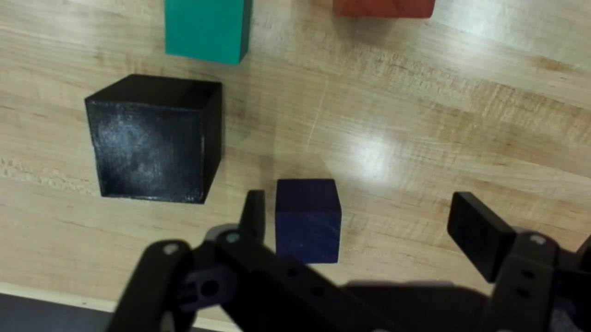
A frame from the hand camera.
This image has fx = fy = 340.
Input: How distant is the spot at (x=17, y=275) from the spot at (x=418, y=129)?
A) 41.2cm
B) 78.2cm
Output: A) 41.2cm
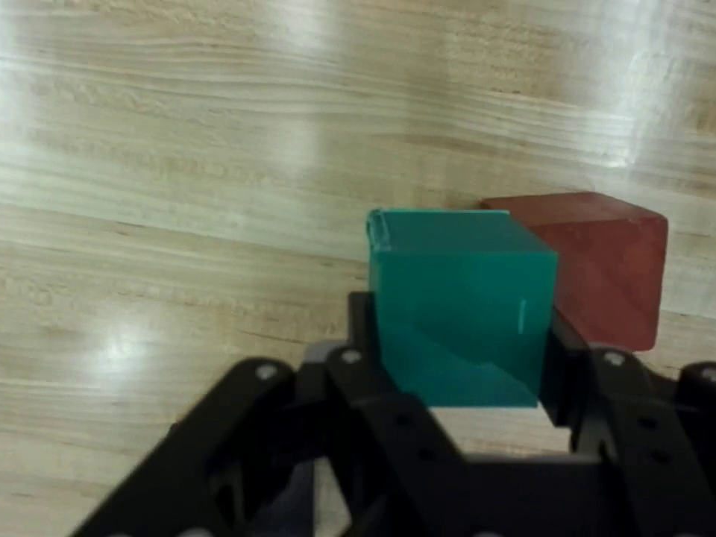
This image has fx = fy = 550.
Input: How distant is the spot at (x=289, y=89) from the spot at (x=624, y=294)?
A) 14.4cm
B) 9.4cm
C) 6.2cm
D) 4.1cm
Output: A) 14.4cm
